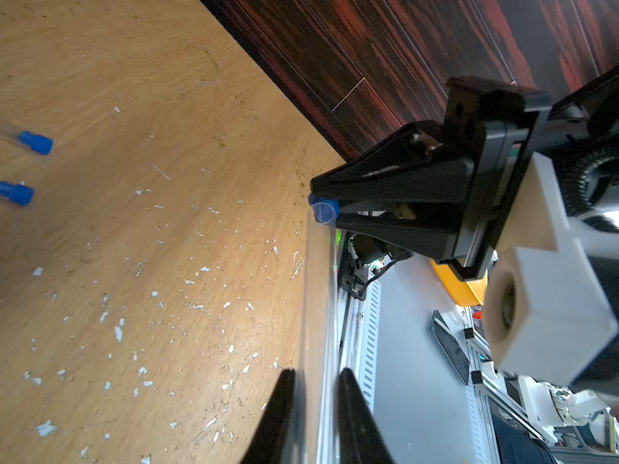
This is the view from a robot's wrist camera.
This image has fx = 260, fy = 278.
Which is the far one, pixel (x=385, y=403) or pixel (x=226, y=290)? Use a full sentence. Of pixel (x=385, y=403) and pixel (x=226, y=290), the one farther from the camera is pixel (x=385, y=403).
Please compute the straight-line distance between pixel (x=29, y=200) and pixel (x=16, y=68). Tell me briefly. As the crow flies, pixel (x=29, y=200) to pixel (x=16, y=68) is 15.1 centimeters.
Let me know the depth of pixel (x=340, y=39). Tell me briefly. Measured from the camera, pixel (x=340, y=39) is 57.0 centimeters away.
